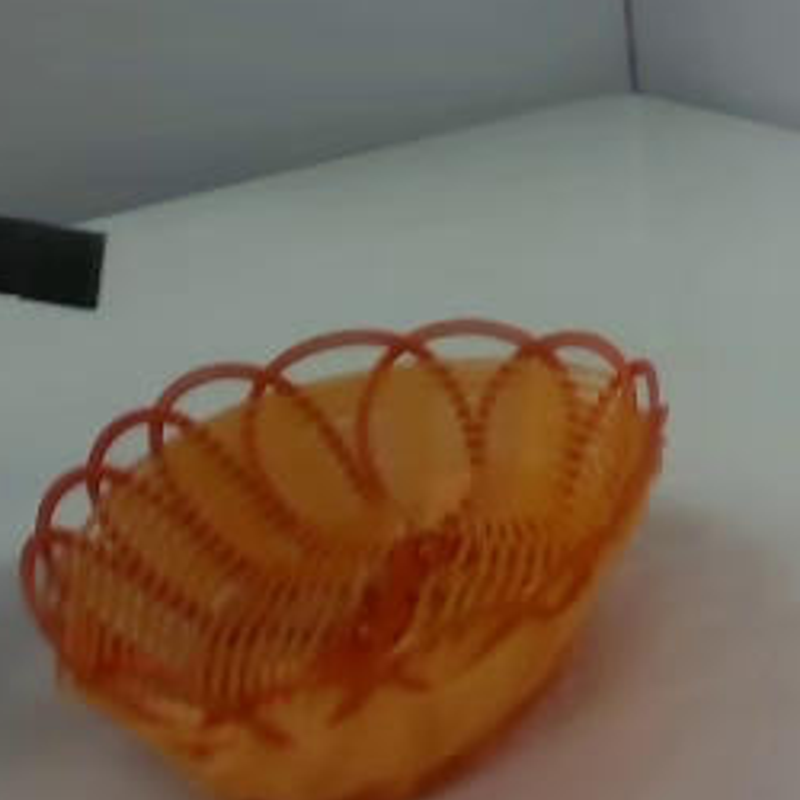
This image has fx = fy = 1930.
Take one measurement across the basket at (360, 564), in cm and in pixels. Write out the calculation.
True span ≈ 12.7 cm
Edges: (52, 653), (651, 491)
Span in the image = √((651 − 52)² + (653 − 491)²) = 621 px
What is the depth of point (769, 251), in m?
0.69
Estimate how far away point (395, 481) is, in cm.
49.6
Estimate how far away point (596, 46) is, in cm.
96.1
